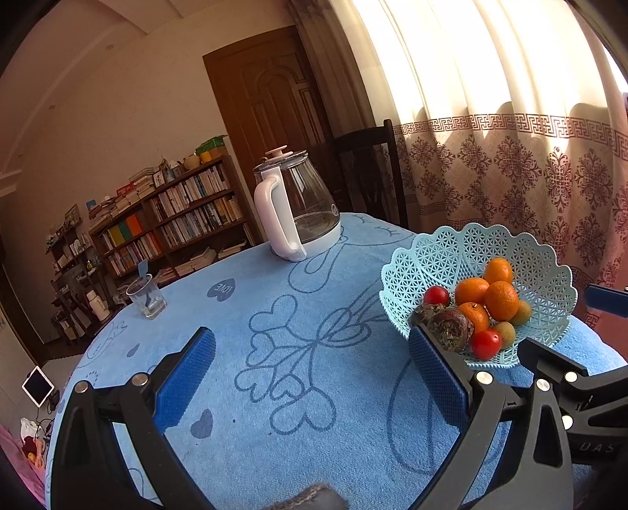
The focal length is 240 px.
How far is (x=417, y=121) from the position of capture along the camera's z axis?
87.1cm

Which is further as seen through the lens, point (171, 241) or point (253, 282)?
point (171, 241)

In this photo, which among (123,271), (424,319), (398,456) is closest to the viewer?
(398,456)

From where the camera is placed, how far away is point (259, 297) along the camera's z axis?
14.74 inches

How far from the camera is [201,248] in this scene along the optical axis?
1971 millimetres

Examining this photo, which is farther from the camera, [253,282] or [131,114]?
[131,114]

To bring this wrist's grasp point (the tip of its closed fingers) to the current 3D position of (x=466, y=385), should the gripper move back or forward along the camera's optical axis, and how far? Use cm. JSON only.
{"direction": "back", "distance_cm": 7.1}

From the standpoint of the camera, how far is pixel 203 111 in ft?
5.220

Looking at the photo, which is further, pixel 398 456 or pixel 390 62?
pixel 390 62

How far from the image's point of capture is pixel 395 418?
15.5 centimetres

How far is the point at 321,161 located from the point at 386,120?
991mm

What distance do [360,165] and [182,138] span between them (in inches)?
58.95

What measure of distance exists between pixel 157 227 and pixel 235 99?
1.273m

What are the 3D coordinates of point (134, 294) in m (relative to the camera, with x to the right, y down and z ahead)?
(-0.359, 0.072, 0.391)

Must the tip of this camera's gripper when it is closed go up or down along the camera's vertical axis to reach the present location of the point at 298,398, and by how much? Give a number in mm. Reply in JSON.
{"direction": "down", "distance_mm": 98}

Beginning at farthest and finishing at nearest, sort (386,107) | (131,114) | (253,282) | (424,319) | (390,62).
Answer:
(131,114) → (386,107) → (390,62) → (253,282) → (424,319)

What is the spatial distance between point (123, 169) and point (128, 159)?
0.369 ft

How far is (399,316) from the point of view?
0.717ft

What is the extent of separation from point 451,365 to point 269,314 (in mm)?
284

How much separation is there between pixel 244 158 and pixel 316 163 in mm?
607

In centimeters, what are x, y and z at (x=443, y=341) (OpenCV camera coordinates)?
(10.8, 6.8, 16.8)

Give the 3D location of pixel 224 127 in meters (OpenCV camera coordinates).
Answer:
(-0.718, -1.080, 1.689)

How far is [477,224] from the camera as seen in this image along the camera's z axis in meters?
0.260

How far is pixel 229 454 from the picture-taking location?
15.6 centimetres

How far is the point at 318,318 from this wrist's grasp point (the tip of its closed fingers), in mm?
168

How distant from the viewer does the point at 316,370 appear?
0.225 meters

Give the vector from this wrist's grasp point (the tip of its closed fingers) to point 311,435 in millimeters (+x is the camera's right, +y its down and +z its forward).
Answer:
(0, 114, 32)
